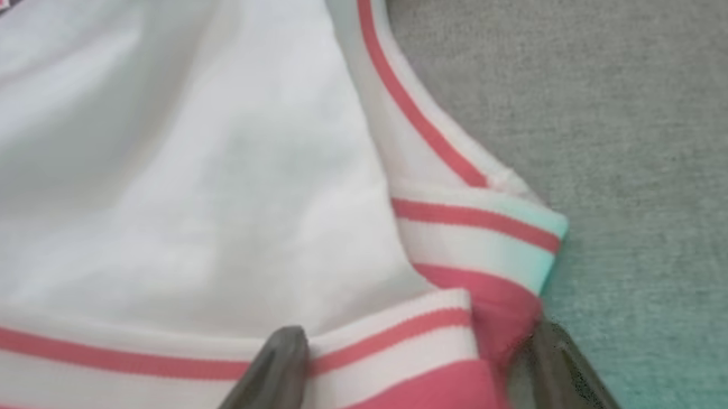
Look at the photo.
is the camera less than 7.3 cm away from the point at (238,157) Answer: no
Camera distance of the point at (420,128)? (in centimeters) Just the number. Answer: 12.5
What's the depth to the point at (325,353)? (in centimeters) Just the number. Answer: 9.8
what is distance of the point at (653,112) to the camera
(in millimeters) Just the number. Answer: 119
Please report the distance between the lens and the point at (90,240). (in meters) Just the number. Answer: 0.119
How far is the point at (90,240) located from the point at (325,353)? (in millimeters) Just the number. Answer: 57
